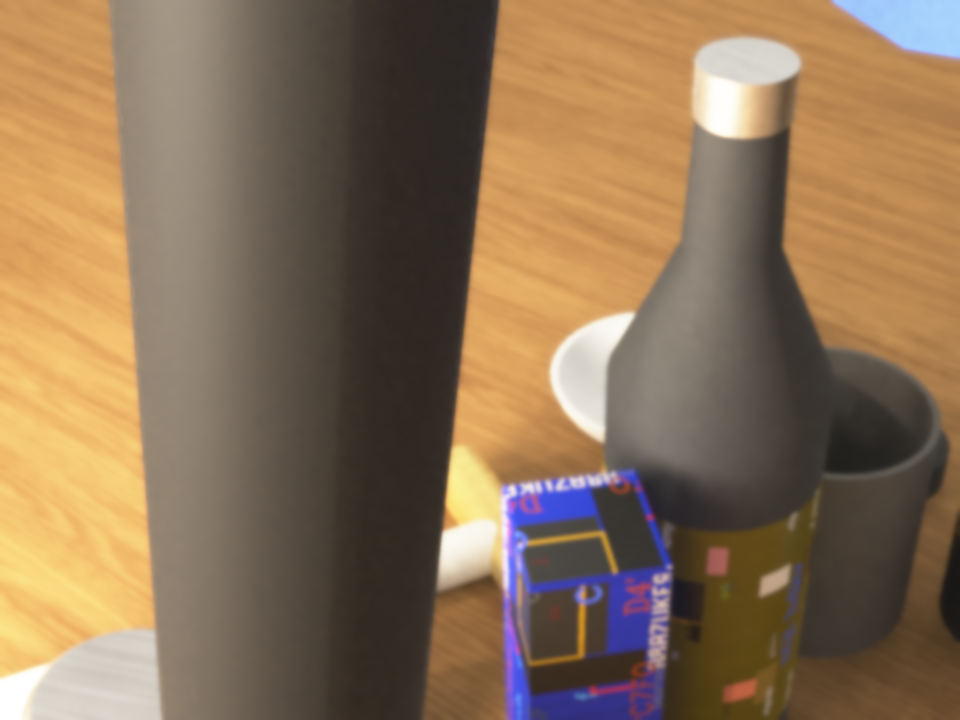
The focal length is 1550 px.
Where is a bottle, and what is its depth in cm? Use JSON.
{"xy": [729, 401], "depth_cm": 48.4}
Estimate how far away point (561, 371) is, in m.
0.782
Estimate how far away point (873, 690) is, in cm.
64.7
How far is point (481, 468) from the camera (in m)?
0.726
